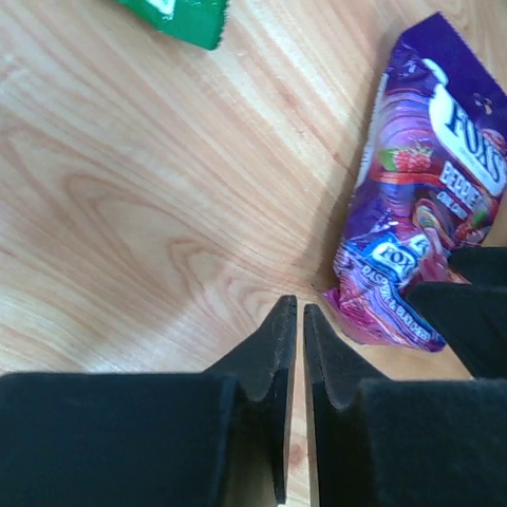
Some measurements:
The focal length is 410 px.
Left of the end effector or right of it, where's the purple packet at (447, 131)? Right.
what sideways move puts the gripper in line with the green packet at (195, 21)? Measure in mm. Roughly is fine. Left by 37 mm.
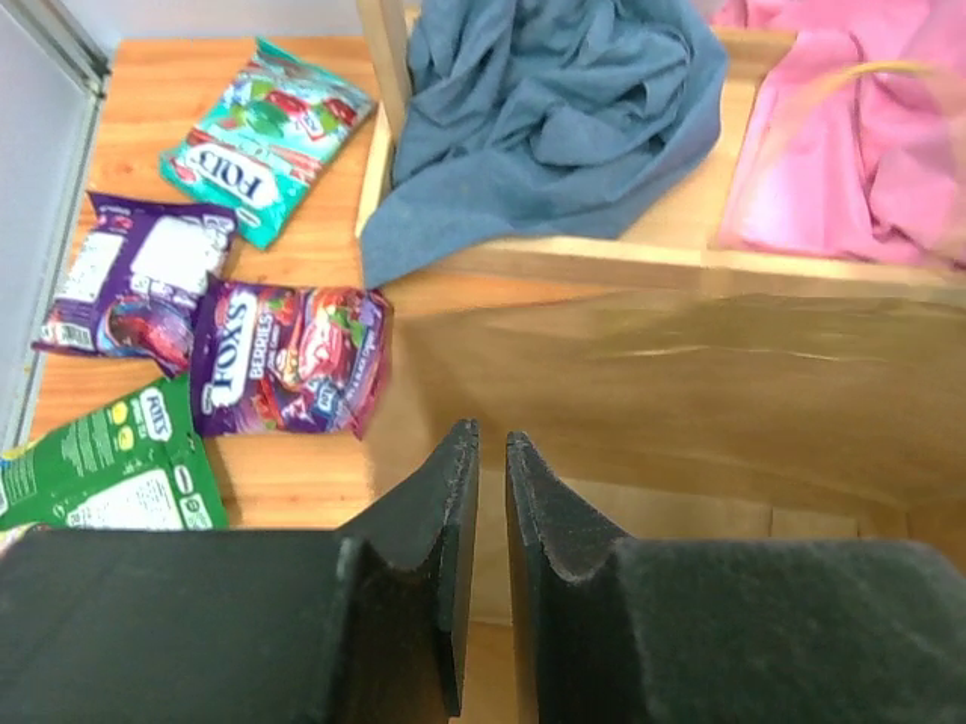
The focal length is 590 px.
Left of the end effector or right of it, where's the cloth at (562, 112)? Right.
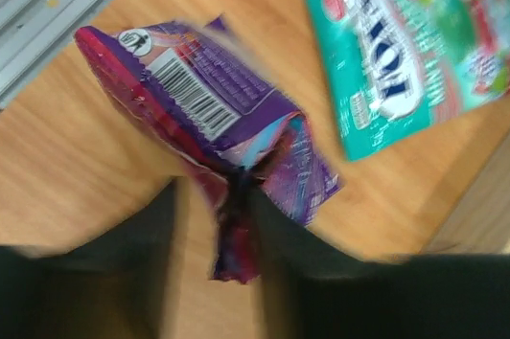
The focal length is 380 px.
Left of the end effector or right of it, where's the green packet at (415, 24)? Right.
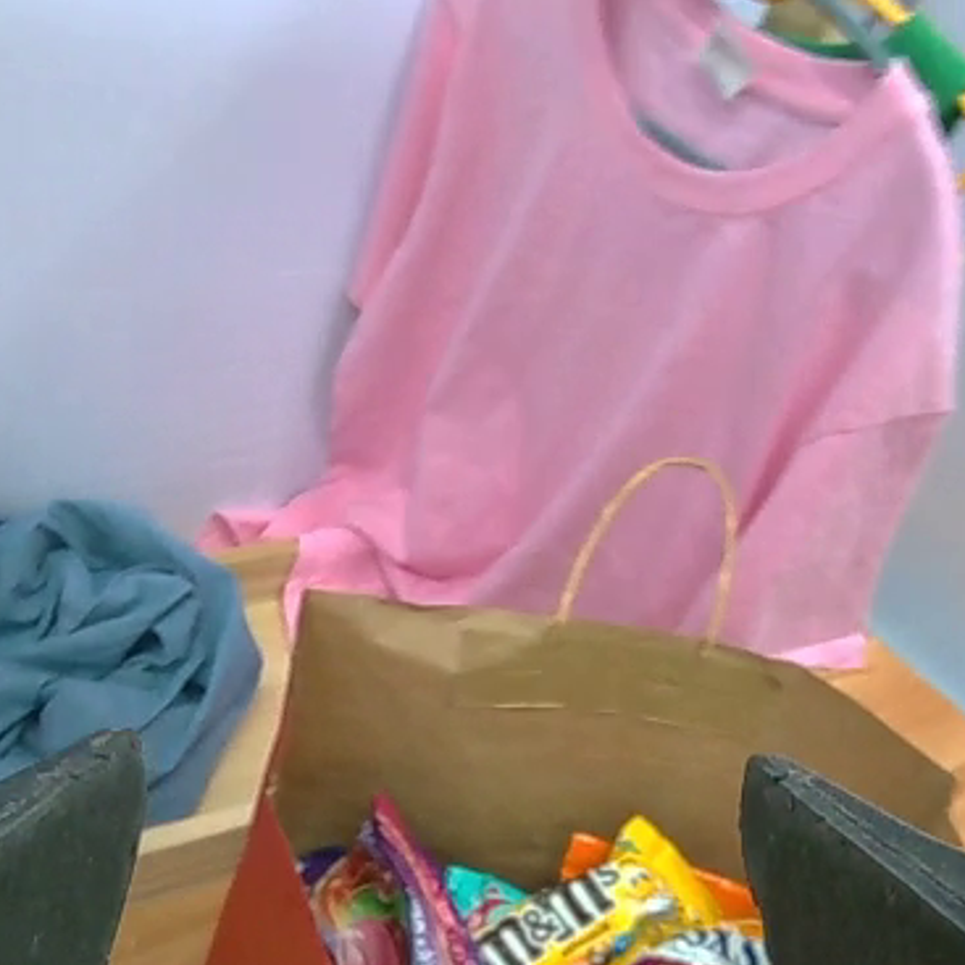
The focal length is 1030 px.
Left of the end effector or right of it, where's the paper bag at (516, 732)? Right.
